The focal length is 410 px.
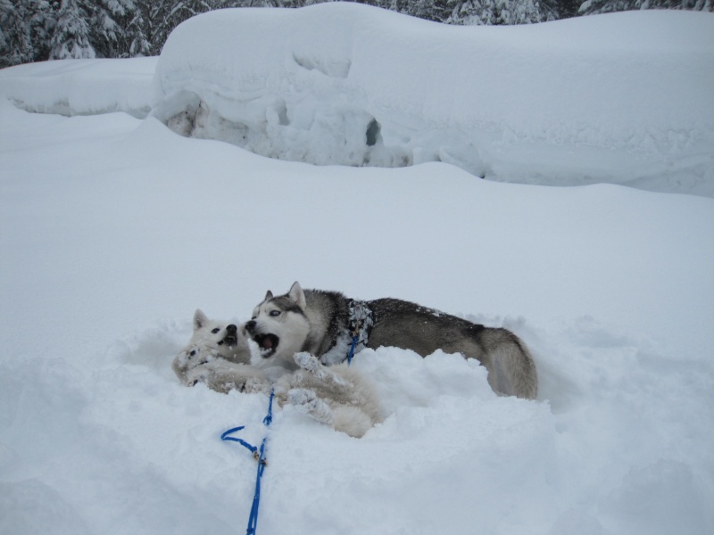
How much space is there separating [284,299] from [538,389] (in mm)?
1947

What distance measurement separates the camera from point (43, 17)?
22625mm

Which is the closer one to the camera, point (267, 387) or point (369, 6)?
point (267, 387)

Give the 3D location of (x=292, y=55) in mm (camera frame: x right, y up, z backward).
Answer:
(-1382, 4527, -8711)

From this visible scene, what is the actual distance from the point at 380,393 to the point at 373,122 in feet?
25.2

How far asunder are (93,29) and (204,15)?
20393 millimetres

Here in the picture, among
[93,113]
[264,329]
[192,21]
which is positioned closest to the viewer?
[264,329]

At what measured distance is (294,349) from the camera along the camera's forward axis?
10.3ft

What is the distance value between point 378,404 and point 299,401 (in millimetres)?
641

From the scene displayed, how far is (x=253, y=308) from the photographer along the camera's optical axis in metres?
3.55

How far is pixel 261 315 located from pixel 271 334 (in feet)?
0.64

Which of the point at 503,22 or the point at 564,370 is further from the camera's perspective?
the point at 503,22

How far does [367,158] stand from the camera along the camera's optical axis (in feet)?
29.1

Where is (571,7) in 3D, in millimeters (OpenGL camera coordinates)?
(11347, 13753, -21562)

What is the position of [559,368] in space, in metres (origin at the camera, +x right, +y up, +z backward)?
(1.36, -0.68, -2.74)

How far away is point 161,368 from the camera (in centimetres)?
291

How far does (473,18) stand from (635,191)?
49.4 feet

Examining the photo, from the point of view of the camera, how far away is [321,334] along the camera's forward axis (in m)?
3.23

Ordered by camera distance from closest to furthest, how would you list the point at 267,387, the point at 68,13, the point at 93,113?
the point at 267,387 < the point at 93,113 < the point at 68,13

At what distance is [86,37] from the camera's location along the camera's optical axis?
23312 mm

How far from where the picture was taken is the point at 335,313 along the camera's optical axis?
10.7 ft

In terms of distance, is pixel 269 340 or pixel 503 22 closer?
pixel 269 340

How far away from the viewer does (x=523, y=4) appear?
17.8m
